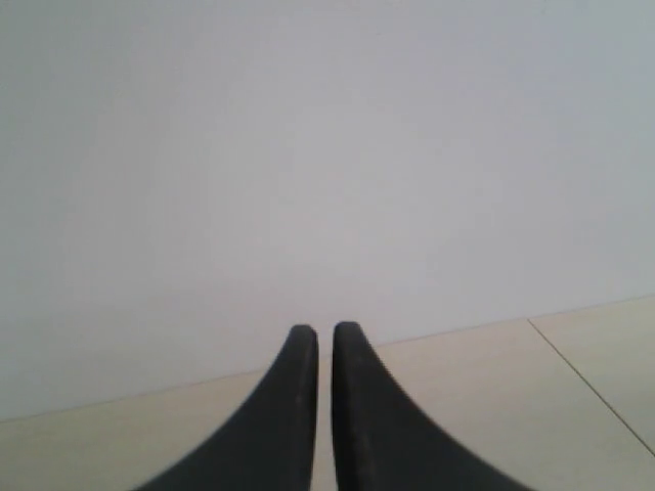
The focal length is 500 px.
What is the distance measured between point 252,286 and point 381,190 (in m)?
0.256

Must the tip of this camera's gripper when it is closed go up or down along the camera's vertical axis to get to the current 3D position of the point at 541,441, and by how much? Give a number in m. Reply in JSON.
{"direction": "down", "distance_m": 0.235}

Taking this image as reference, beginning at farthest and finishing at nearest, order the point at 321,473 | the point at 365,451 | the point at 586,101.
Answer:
the point at 586,101
the point at 321,473
the point at 365,451

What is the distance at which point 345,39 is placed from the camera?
2.207ft

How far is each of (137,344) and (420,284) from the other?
474 mm

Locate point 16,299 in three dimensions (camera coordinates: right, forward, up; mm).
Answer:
(-474, 781, -113)

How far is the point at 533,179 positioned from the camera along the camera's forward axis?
77.6 cm

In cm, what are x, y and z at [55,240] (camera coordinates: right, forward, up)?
(-39.9, 75.1, -2.3)

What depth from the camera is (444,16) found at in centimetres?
67.3

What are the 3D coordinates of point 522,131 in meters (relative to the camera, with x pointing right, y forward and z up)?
(0.288, 0.745, 0.138)

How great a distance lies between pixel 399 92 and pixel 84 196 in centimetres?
47.2

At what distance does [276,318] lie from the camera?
835mm

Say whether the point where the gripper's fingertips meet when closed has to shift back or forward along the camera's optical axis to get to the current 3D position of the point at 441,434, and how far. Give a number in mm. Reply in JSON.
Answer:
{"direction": "back", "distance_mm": 48}

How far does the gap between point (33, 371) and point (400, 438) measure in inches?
36.71

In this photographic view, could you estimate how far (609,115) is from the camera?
748 millimetres

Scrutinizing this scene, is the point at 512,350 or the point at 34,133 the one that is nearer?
the point at 34,133

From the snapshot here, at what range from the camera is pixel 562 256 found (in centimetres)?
83.3

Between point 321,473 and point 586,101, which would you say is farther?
point 586,101

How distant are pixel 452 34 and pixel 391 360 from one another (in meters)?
0.516

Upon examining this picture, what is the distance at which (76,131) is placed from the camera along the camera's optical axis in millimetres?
692

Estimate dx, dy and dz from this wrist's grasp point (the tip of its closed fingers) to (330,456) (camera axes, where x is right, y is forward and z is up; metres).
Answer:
(0.006, 0.552, -0.274)

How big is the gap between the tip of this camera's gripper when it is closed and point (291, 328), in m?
0.742

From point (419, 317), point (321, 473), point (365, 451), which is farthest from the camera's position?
point (419, 317)

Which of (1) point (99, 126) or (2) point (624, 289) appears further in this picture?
(2) point (624, 289)

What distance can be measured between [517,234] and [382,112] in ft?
0.990

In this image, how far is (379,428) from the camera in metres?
0.075

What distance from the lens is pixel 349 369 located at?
92 millimetres
